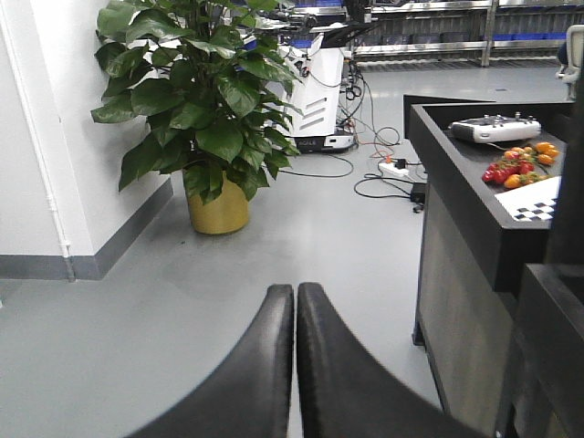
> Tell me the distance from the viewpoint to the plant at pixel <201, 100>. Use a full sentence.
The plant at pixel <201, 100> appears at a camera distance of 6.2 feet.
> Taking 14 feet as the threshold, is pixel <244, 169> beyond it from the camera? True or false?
False
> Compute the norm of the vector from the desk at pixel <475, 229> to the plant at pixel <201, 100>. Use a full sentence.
The real-world distance between the desk at pixel <475, 229> and the plant at pixel <201, 100> is approximately 4.6 feet.
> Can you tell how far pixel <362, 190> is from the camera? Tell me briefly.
The camera is separated from pixel <362, 190> by 8.9 feet.
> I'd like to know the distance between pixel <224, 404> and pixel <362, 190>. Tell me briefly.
From pixel <224, 404> to pixel <362, 190> it is 8.9 feet.
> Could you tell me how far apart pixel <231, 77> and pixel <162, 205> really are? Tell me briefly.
The distance of pixel <231, 77> from pixel <162, 205> is about 3.5 feet.
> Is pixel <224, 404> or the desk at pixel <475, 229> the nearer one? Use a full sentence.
When pixel <224, 404> and the desk at pixel <475, 229> are compared by distance to the camera, the closer is pixel <224, 404>.
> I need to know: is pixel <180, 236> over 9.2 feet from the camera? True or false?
False
